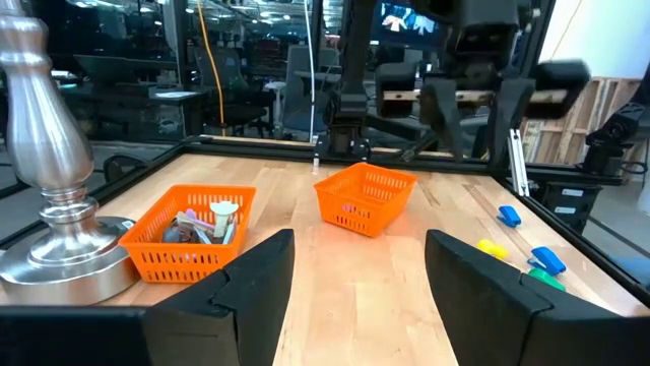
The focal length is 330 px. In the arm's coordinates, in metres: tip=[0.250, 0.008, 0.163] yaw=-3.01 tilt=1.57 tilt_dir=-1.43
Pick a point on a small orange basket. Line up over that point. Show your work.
Small orange basket: at (170, 262)
Going straight down, the gripper lands: below the image
Offset right in the image ≈ -0.161 m
Offset up in the image ≈ 0.188 m
Image right, in the arm's axes = (cos(yaw), sin(yaw)) = (cos(-3.01), sin(-3.01)) = (-0.991, -0.131)
Image up, in the arm's axes = (-sin(yaw), cos(yaw)) = (0.131, -0.991)
Move = offset right × image right + offset up × image up = -0.161 × (-0.991, -0.131) + 0.188 × (0.131, -0.991) = (0.184, -0.165) m
New position = tip + move = (0.250, 0.008) + (0.184, -0.165) = (0.434, -0.157) m
Distance to move = √(0.184² + (-0.165)²) = 0.247 m
Lined up to begin with (within 0.02 m)? 0.247 ≥ 0.02, so no
